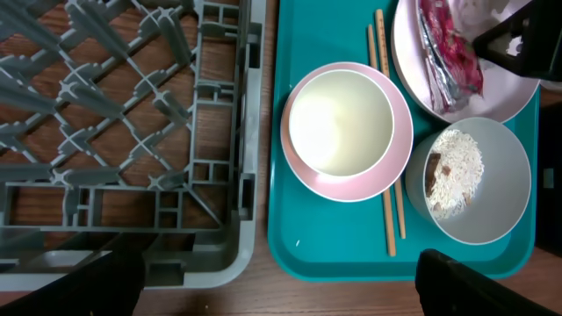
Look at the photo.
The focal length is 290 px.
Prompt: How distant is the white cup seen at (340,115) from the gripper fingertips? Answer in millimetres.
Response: Something like 190 mm.

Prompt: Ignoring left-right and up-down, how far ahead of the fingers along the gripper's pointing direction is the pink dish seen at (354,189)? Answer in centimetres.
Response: That'd be 14.4 cm.

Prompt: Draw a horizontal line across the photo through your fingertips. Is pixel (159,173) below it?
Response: No.

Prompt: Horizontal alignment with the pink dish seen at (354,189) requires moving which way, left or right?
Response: My answer: right.

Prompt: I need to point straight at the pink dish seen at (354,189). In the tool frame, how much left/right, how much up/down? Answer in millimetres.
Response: The gripper should go 64 mm to the right and 62 mm down.

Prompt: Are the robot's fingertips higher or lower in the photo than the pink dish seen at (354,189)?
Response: The robot's fingertips are lower in the photo.

